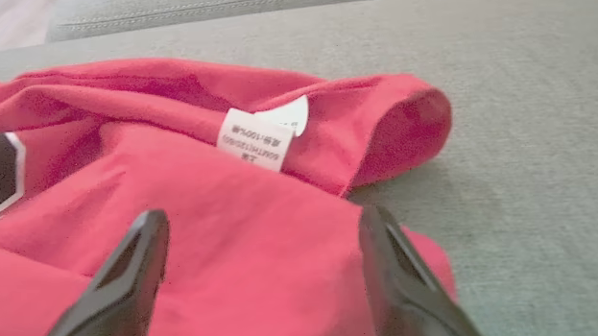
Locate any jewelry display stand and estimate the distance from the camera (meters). no jewelry display stand in view
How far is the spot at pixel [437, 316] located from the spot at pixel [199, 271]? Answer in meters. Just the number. 0.080
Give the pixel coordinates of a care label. [256, 139]
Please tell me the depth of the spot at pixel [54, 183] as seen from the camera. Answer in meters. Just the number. 0.175
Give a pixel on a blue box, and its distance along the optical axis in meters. not in this picture
